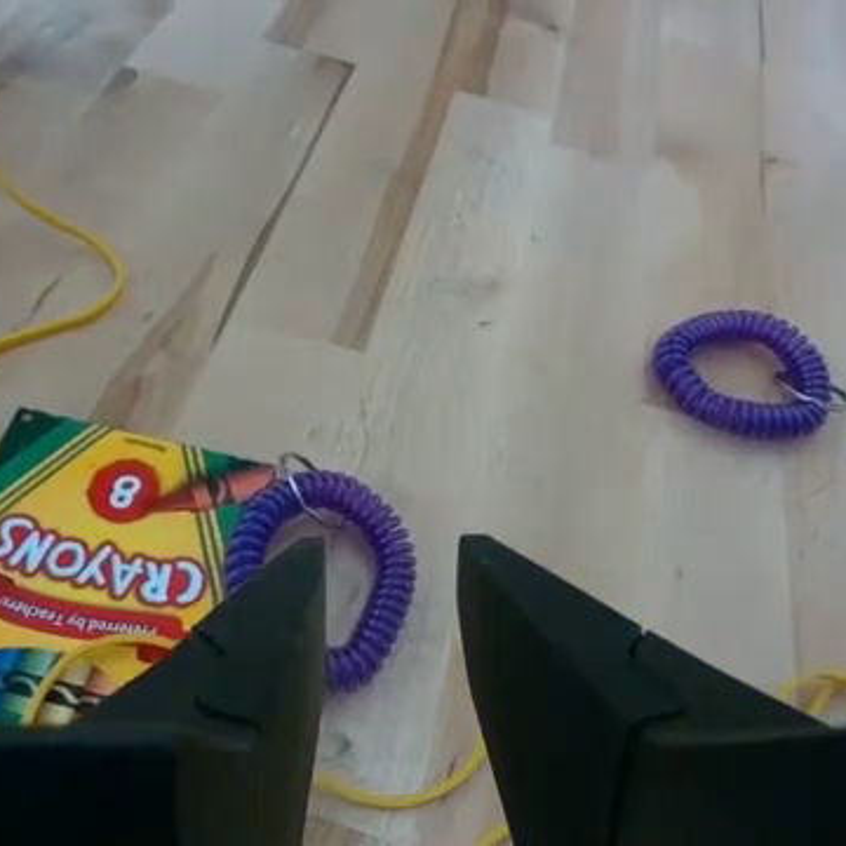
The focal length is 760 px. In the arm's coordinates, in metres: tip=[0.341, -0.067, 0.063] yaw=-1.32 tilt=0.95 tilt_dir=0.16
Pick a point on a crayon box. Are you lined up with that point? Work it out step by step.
Crayon box: at (76, 576)
Spot straight below the gripper: (331, 707)
Offset right in the image ≈ -0.060 m
Offset up in the image ≈ 0.024 m
Image right, in the arm's axes = (cos(yaw), sin(yaw)) = (cos(-1.32), sin(-1.32)) = (0.248, -0.969)
Image up, in the arm's axes = (-sin(yaw), cos(yaw)) = (0.969, 0.248)
Move = offset right × image right + offset up × image up = -0.060 × (0.248, -0.969) + 0.024 × (0.969, 0.248) = (0.008, 0.064) m
Target = tip + move = (0.341, -0.067) + (0.008, 0.064) = (0.349, -0.003) m
Length of the move = √(0.008² + 0.064²) = 0.064 m
Lined up (within 0.02 m)? 0.064 ≥ 0.02, so no
